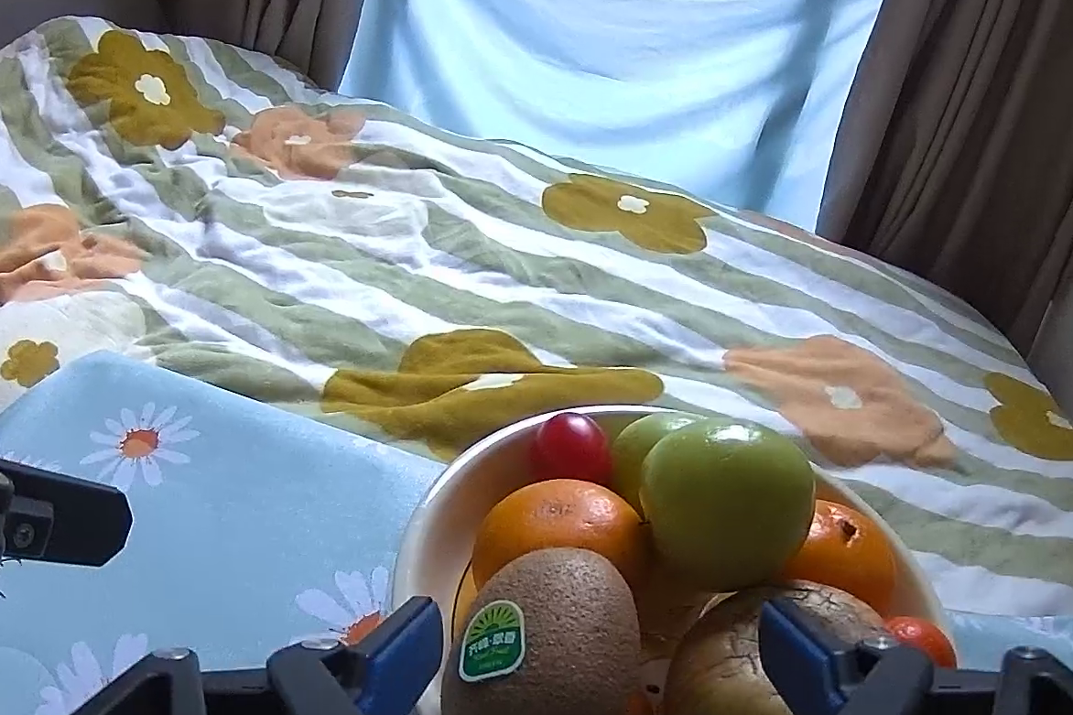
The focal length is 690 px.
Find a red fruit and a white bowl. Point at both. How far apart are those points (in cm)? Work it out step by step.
Red fruit: at (569, 446), depth ≈ 25.1 cm
White bowl: at (440, 517), depth ≈ 22.5 cm
Difference across the image ≈ 4.9 cm
Depth difference = 25.1 - 22.5 = 2.6 cm
Total distance = sqrt(difference across the image^2 + depth difference^2) = sqrt(4.9^2 + 2.6^2) = 5.5 cm
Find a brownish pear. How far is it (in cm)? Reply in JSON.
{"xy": [733, 691], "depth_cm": 16.6}
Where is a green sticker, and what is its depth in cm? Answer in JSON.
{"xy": [493, 644], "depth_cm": 13.6}
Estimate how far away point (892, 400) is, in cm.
78.9
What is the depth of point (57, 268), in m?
0.62
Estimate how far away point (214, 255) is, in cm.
74.4
